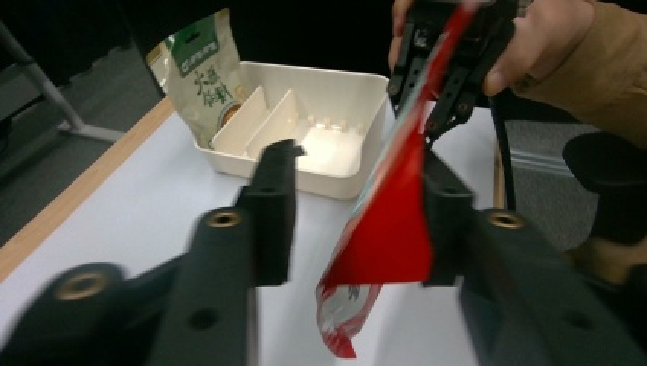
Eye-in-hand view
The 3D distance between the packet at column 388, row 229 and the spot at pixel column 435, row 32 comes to 19.0 centimetres.
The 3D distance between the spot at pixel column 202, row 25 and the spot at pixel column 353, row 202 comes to 27.5 centimetres.
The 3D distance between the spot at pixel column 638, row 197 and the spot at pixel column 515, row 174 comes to 91.0 centimetres.
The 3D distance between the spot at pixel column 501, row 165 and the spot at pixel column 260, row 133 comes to 30.7 centimetres.
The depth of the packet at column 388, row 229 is 8.9 centimetres.
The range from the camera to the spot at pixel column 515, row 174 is 121.4 centimetres.
